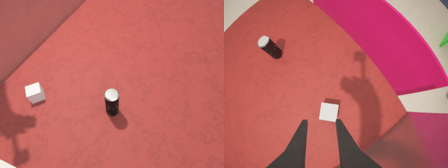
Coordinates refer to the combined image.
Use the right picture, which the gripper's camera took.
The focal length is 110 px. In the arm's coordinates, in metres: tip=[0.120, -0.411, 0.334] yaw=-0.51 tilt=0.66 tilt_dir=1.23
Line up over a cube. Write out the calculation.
Cube: at (328, 112)
Where the gripper would land if lowered straight down: (331, 108)
Error right in the picture ≈ -0.010 m
Error up in the picture ≈ -0.011 m
Picture right, in the arm's axes = (cos(yaw), sin(yaw)) = (cos(-0.51), sin(-0.51)) = (0.873, -0.488)
Picture up, in the arm's axes = (-sin(yaw), cos(yaw)) = (0.488, 0.873)
Move = error right * picture right + error up * picture up = -0.010 * (0.873, -0.488) + (-0.011) * (0.488, 0.873) = (-0.014, -0.005) m
New position = tip + move = (0.120, -0.411) + (-0.014, -0.005) = (0.106, -0.416) m
Distance to move = sqrt((-0.014)^2 + (-0.005)^2) = 0.015 m
Lined up before moving (within 0.02 m)? 0.015 < 0.02, so yes
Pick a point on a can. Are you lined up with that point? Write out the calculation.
Can: at (269, 47)
Where the gripper would land if lowered straight down: (331, 108)
Error right in the picture ≈ -0.225 m
Error up in the picture ≈ 0.226 m
Picture right, in the arm's axes = (cos(yaw), sin(yaw)) = (cos(-0.51), sin(-0.51)) = (0.873, -0.488)
Picture up, in the arm's axes = (-sin(yaw), cos(yaw)) = (0.488, 0.873)
Move = error right * picture right + error up * picture up = -0.225 * (0.873, -0.488) + 0.226 * (0.488, 0.873) = (-0.086, 0.307) m
New position = tip + move = (0.120, -0.411) + (-0.086, 0.307) = (0.034, -0.104) m
Distance to move = sqrt((-0.086)^2 + 0.307^2) = 0.319 m
Lined up (within 0.02 m)? 0.319 >= 0.02, so no
